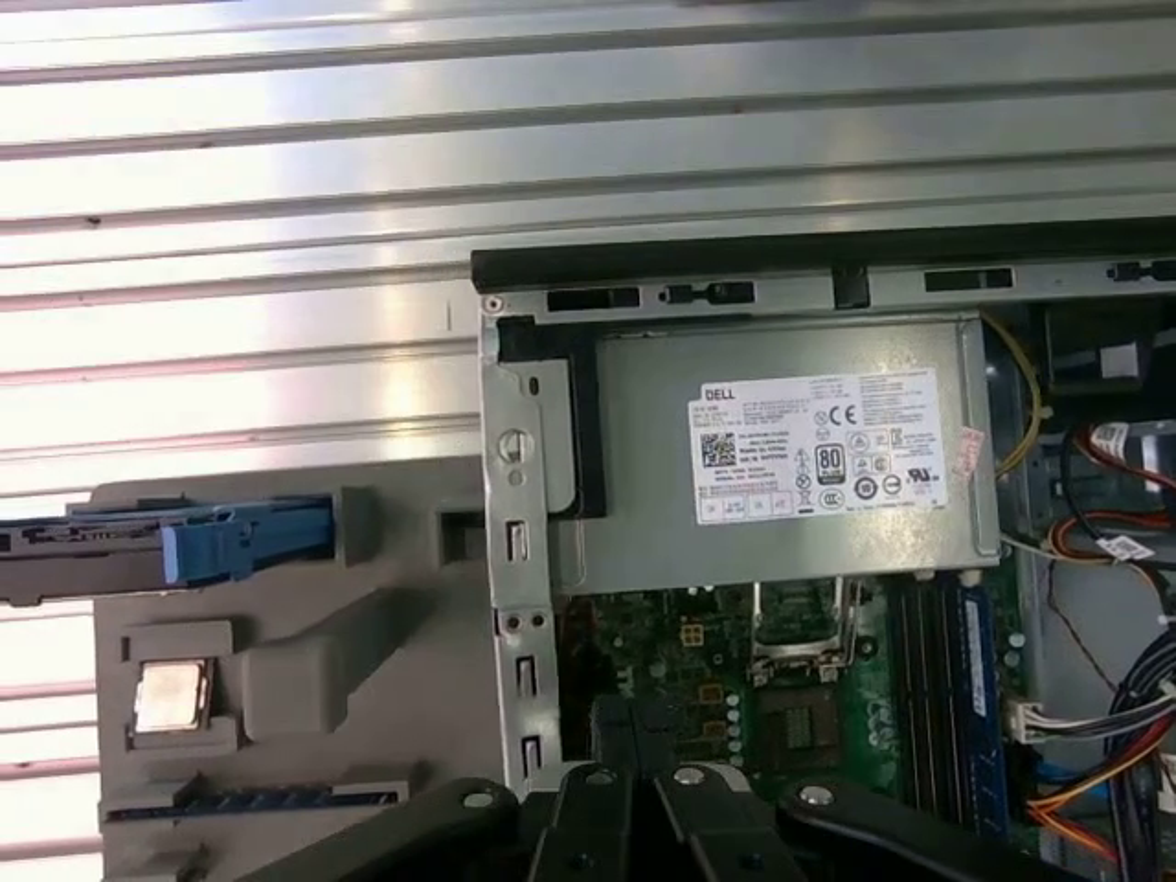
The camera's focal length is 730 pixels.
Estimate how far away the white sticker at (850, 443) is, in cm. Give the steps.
True size ≈ 7.7 cm
Edge pixels: (693, 456), (942, 436)
Size in the image = √((942 - 693)² + (456 - 436)²) = 250 px
Distance from the camera = focal length × true size / size in the image = 730 × 7.7 / 250 = 22.5 cm
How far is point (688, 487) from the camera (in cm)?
22.1
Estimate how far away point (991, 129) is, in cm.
39.5
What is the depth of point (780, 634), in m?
0.36
